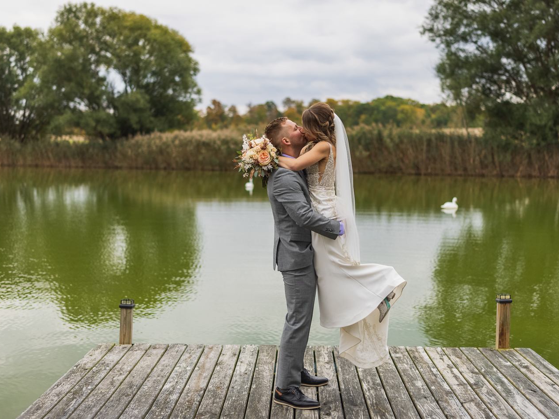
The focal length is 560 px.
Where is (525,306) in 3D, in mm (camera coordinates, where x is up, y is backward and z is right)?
(-1046, -5949, 2645)

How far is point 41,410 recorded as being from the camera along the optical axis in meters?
3.17

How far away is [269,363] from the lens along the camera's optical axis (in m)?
3.83

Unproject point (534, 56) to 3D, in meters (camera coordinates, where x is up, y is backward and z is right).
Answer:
(6.59, -23.87, 11.00)

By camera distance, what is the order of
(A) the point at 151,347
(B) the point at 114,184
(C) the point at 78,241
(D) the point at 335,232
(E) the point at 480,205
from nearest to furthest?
(D) the point at 335,232
(A) the point at 151,347
(C) the point at 78,241
(E) the point at 480,205
(B) the point at 114,184

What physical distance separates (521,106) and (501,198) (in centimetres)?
965

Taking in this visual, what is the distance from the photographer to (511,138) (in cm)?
2399

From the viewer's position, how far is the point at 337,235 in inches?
126

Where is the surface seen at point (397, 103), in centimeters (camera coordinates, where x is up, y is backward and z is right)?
(936, -4950, 1049)

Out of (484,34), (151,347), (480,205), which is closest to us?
(151,347)

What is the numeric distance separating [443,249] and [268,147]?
21.0ft

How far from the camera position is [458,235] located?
10148mm

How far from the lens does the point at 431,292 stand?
654 centimetres

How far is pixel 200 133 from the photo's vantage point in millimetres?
28874

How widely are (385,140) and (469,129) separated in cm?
463

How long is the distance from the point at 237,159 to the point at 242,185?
56.8 ft

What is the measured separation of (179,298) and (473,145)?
20.6 m

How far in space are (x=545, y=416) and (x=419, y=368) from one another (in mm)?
876

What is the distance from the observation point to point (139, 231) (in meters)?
10.5

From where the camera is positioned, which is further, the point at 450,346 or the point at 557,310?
the point at 557,310

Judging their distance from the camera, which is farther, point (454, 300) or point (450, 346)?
point (454, 300)

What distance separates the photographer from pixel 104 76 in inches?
1316

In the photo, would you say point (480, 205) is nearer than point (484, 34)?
Yes
